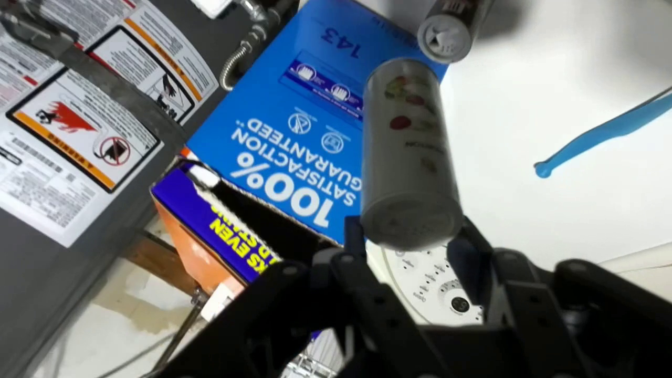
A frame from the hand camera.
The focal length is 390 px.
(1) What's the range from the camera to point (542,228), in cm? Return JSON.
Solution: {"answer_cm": 55.2}
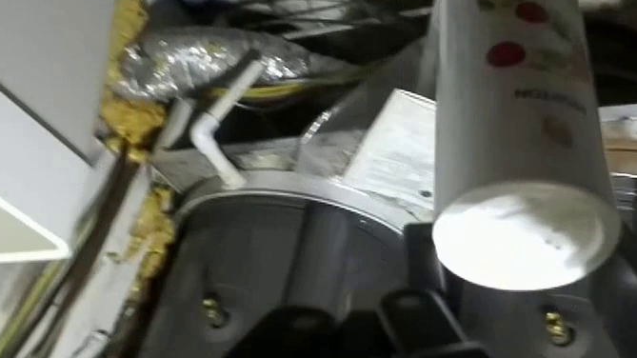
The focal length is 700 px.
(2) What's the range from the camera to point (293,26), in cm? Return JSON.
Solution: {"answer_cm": 146.9}
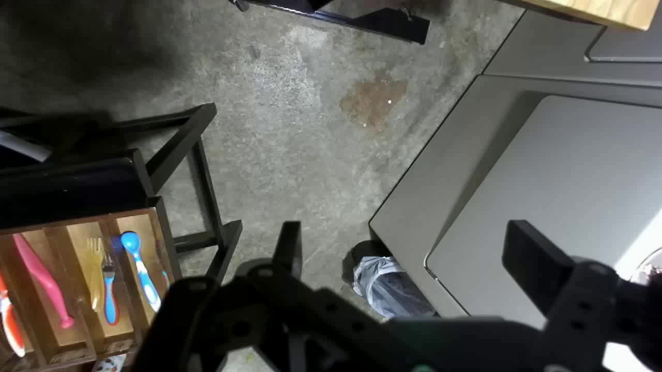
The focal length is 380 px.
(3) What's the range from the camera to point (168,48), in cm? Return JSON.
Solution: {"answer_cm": 107.8}
